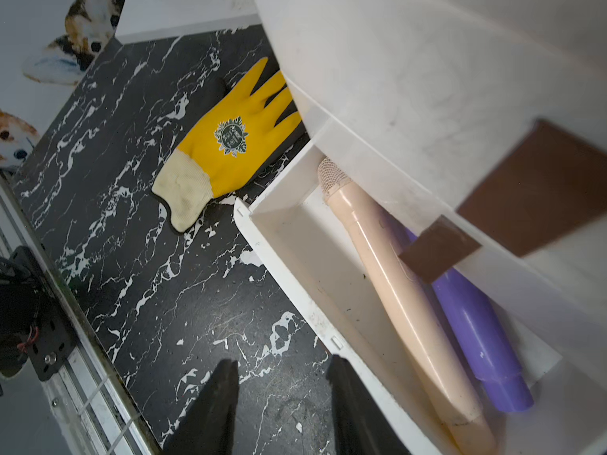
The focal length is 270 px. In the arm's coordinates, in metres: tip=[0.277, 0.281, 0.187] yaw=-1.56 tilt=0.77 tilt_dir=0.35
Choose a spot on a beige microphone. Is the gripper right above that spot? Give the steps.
Beige microphone: at (378, 234)
Going straight down, the gripper lands at: (336, 336)
Offset right in the picture ≈ 0.034 m
Offset up in the picture ≈ 0.071 m
Picture right, in the arm's axes = (cos(yaw), sin(yaw)) = (cos(-1.56), sin(-1.56)) = (0.011, -1.000)
Picture up, in the arm's axes = (-sin(yaw), cos(yaw)) = (1.000, 0.011)
Move = offset right × picture right + offset up × picture up = 0.034 × (0.011, -1.000) + 0.071 × (1.000, 0.011) = (0.071, -0.033) m
Goal = tip + move = (0.277, 0.281) + (0.071, -0.033) = (0.348, 0.248) m
Distance to move = √(0.071² + (-0.033)²) = 0.078 m
Lined up (within 0.02 m)? 0.078 ≥ 0.02, so no
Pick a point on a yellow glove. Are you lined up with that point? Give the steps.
Yellow glove: at (233, 140)
Going straight down, the gripper lands at: (336, 336)
Offset right in the picture ≈ -0.117 m
Offset up in the picture ≈ 0.188 m
Picture right, in the arm's axes = (cos(yaw), sin(yaw)) = (cos(-1.56), sin(-1.56)) = (0.011, -1.000)
Picture up, in the arm's axes = (-sin(yaw), cos(yaw)) = (1.000, 0.011)
Move = offset right × picture right + offset up × picture up = -0.117 × (0.011, -1.000) + 0.188 × (1.000, 0.011) = (0.187, 0.119) m
Goal = tip + move = (0.277, 0.281) + (0.187, 0.119) = (0.464, 0.400) m
Distance to move = √(0.187² + 0.119²) = 0.222 m
Lined up (within 0.02 m)? 0.222 ≥ 0.02, so no
